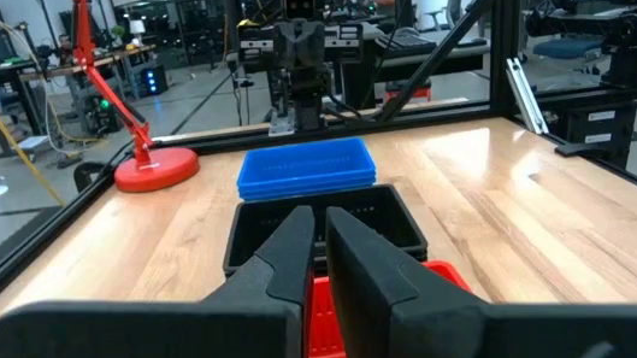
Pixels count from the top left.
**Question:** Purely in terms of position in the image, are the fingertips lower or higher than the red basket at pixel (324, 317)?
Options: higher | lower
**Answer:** higher

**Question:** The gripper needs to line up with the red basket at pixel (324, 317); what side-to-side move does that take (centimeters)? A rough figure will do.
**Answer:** right by 2 cm

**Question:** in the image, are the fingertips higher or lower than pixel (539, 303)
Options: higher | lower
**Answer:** higher

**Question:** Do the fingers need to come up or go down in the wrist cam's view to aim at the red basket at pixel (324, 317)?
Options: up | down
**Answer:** down

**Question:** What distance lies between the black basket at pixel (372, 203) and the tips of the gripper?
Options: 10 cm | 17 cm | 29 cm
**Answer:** 29 cm

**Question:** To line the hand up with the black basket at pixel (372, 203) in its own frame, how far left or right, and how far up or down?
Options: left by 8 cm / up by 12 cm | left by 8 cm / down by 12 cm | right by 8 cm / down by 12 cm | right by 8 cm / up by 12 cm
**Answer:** right by 8 cm / down by 12 cm

